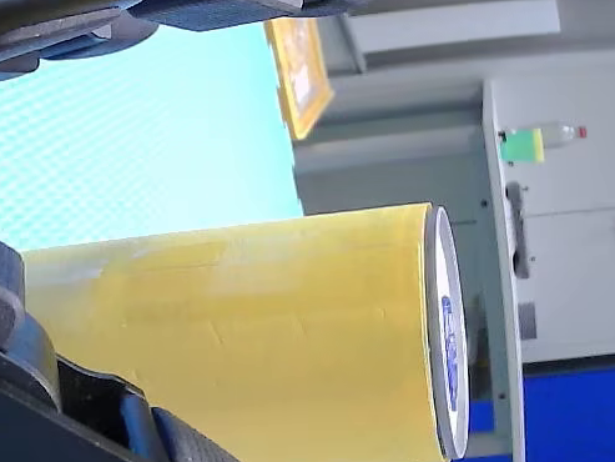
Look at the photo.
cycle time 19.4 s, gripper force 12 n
What is the Euclidean distance between pixel (156, 393) and the can located at (246, 342), in meters? Just the number.
0.02
Seen from the camera, which is farther off, pixel (364, 372) or pixel (447, 35)?
pixel (447, 35)
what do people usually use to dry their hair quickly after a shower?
a hair dryer
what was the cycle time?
19.4 seconds
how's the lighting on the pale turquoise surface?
very bright, a bit washed out
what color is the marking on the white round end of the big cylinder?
blue
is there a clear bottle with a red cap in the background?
yes, there's one over on the right side.
